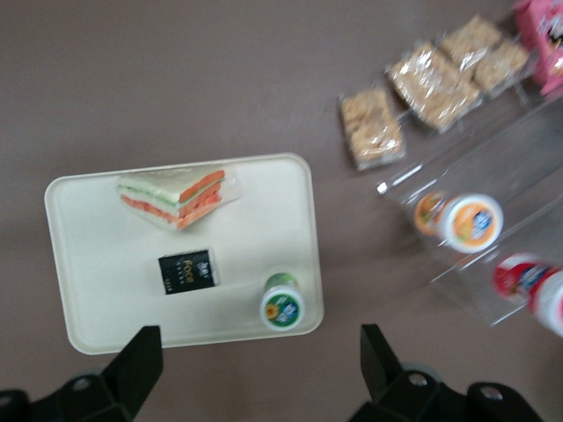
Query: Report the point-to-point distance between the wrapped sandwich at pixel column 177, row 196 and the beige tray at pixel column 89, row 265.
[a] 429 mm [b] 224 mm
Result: b
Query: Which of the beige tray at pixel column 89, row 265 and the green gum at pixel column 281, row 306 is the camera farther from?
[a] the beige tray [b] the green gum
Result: a
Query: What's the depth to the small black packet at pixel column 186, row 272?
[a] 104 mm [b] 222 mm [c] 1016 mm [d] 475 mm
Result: d
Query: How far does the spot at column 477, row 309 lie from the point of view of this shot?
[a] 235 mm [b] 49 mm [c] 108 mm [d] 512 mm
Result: d
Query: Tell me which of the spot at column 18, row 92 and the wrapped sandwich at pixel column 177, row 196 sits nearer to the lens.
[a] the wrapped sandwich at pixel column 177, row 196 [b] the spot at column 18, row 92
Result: a
